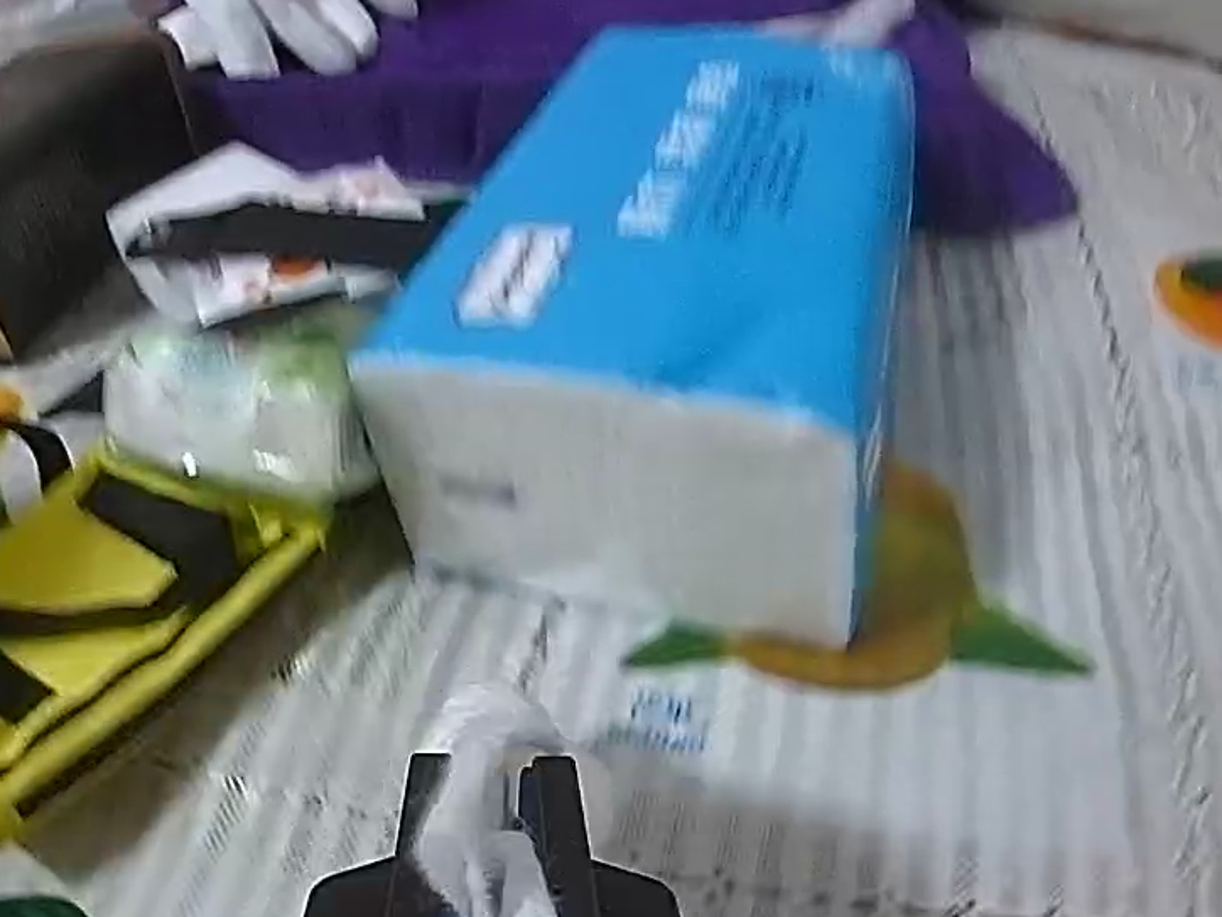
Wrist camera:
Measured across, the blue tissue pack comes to 8.6 cm.
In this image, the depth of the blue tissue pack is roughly 16.0 cm.
